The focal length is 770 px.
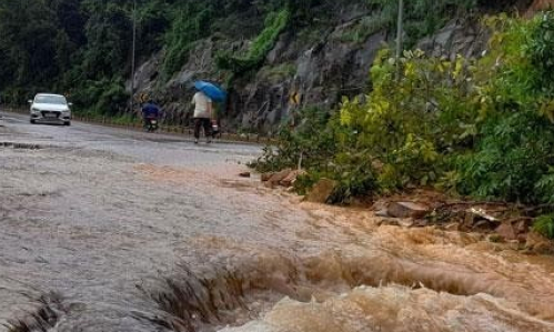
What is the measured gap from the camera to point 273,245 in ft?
19.6

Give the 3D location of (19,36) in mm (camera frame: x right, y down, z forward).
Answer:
(-21541, -10876, 68543)

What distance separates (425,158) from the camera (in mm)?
9282

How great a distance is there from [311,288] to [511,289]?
4.50 feet

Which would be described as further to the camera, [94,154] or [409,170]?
[94,154]

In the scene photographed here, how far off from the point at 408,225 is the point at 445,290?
2.35 meters

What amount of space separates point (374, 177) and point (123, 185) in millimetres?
2946

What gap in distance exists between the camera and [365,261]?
223 inches

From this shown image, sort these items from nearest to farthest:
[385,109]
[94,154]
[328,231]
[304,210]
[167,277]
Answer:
[167,277] → [328,231] → [304,210] → [385,109] → [94,154]

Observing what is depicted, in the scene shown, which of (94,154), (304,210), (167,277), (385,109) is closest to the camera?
(167,277)

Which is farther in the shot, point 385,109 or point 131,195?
point 385,109

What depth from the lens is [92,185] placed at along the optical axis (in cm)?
886

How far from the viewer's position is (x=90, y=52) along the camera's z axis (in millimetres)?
63129

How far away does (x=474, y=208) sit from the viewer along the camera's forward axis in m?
7.77

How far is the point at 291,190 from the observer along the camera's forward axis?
10.5 m

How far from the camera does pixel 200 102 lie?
72.6ft

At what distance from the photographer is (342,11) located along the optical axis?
40208 mm

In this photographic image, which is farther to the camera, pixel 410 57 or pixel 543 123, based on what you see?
pixel 410 57

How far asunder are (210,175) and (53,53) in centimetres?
6057

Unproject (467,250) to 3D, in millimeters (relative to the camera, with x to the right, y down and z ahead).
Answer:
(1652, 729, 6533)

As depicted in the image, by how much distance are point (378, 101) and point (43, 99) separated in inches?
929

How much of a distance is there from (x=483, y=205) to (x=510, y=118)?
1.06 metres

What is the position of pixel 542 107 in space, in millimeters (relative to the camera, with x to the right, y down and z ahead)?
(2523, -566, 7165)
